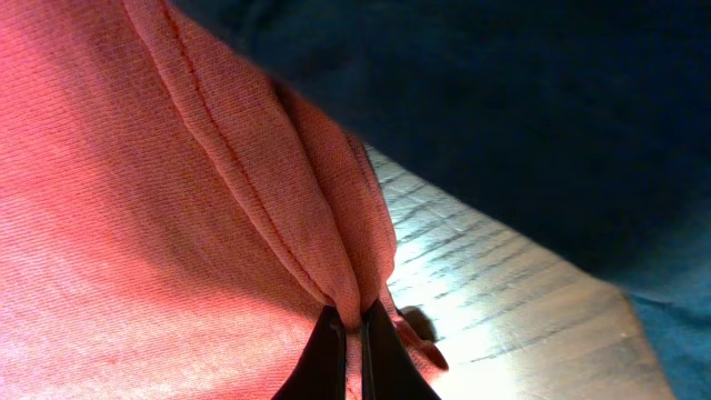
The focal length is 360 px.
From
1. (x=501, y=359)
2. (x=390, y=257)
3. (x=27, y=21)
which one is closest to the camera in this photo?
(x=27, y=21)

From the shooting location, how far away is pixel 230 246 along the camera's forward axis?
86 millimetres

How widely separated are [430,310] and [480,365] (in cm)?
3.1

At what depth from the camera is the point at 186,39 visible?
6.8 cm

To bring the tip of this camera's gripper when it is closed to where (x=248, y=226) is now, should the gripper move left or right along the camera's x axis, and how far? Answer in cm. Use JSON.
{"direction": "left", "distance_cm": 2.4}

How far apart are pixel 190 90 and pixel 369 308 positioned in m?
0.064

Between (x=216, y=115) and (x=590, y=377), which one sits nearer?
(x=216, y=115)

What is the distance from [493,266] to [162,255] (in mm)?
83

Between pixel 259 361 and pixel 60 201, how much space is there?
64mm

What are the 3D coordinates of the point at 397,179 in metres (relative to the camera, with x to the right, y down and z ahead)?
(0.010, -0.004, 0.082)

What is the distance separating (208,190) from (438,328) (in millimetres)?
73

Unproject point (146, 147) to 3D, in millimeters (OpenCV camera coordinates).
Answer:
(-43, -11, 75)

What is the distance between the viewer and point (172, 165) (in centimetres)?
7.7

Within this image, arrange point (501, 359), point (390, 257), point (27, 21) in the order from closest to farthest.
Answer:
point (27, 21) → point (390, 257) → point (501, 359)

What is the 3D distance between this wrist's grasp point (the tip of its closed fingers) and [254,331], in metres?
0.026

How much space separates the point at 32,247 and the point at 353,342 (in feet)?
0.259

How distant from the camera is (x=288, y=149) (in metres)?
0.077

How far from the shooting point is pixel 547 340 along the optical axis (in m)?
0.110

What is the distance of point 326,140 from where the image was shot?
7.8cm

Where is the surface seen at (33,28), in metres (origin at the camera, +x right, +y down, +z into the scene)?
(-0.057, -0.030, 0.064)

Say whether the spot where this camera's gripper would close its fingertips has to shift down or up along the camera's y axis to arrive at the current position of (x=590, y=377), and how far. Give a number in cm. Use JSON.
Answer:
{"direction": "down", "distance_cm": 2.5}

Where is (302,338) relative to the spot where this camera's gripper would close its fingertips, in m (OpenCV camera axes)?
(-0.013, 0.004, 0.004)

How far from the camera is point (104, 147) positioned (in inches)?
2.91

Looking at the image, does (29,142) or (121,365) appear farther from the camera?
(121,365)

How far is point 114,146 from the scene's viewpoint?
74 millimetres

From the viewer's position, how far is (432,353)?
0.106m
